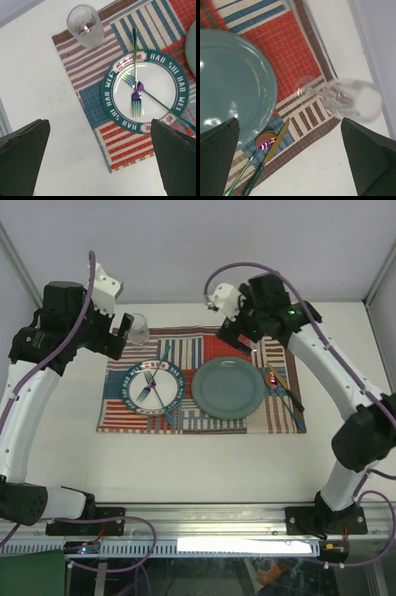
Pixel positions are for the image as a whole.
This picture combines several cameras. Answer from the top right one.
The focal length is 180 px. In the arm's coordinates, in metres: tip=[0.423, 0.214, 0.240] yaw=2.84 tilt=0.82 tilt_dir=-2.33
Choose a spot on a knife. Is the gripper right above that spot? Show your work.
Knife: pixel (278, 137)
Going straight down, the gripper lands at: (244, 92)
Gap right in the picture: about 0.071 m
Gap up in the picture: about -0.104 m
Picture right, in the arm's axes = (cos(yaw), sin(yaw)) = (cos(2.84), sin(2.84)) = (-0.955, 0.297)
Picture up, in the arm's axes = (-sin(yaw), cos(yaw)) = (-0.297, -0.955)
Move = gap right * picture right + gap up * picture up = 0.071 * (-0.955, 0.297) + (-0.104) * (-0.297, -0.955) = (-0.037, 0.120) m
Goal = tip + move = (0.423, 0.214) + (-0.037, 0.120) = (0.386, 0.334) m
Length of the move = sqrt((-0.037)^2 + 0.120^2) = 0.126 m
Lined up (within 0.02 m)? 0.126 >= 0.02, so no
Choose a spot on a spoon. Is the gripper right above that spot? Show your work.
Spoon: pixel (266, 140)
Going straight down, the gripper lands at: (244, 92)
Gap right in the picture: about 0.038 m
Gap up in the picture: about -0.098 m
Picture right, in the arm's axes = (cos(yaw), sin(yaw)) = (cos(2.84), sin(2.84)) = (-0.955, 0.297)
Picture up, in the arm's axes = (-sin(yaw), cos(yaw)) = (-0.297, -0.955)
Move = gap right * picture right + gap up * picture up = 0.038 * (-0.955, 0.297) + (-0.098) * (-0.297, -0.955) = (-0.007, 0.105) m
Goal = tip + move = (0.423, 0.214) + (-0.007, 0.105) = (0.416, 0.319) m
Length of the move = sqrt((-0.007)^2 + 0.105^2) = 0.105 m
Lined up (within 0.02 m)? 0.105 >= 0.02, so no
